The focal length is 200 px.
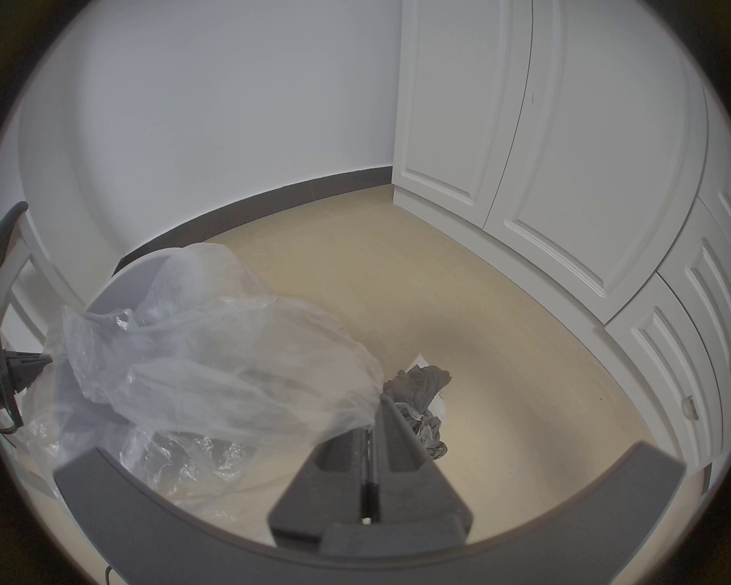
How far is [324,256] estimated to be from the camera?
1.715 feet

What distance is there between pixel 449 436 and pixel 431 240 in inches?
20.55

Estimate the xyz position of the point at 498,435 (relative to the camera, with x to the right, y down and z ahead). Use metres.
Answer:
(0.216, 0.231, 0.235)

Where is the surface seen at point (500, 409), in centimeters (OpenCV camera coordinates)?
(23.1, 19.9, 26.3)

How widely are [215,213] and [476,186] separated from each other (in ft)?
2.75

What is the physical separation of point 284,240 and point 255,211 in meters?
0.23

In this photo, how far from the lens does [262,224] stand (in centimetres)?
65.2

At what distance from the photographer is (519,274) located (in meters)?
0.45

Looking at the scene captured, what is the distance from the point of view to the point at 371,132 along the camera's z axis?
69.9 centimetres

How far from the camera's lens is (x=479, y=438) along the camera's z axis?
0.774ft

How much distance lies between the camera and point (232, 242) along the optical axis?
0.58 meters

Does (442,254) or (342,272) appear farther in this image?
(442,254)

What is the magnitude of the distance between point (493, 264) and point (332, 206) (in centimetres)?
61.6

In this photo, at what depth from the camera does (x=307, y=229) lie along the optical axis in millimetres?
620

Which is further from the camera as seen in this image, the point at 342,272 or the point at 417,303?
the point at 342,272

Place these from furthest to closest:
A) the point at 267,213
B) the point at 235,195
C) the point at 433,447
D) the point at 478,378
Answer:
the point at 267,213
the point at 235,195
the point at 478,378
the point at 433,447

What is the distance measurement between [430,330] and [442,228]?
1.301ft

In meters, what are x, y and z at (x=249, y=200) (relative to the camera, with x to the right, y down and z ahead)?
(-0.426, -0.340, 0.617)

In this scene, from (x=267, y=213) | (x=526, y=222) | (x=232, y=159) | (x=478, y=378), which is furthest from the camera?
(x=267, y=213)

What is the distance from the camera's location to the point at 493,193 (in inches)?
16.04

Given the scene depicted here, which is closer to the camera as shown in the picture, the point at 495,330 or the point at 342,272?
the point at 495,330

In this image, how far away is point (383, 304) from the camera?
41.4 cm

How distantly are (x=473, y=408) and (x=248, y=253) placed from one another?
0.67m
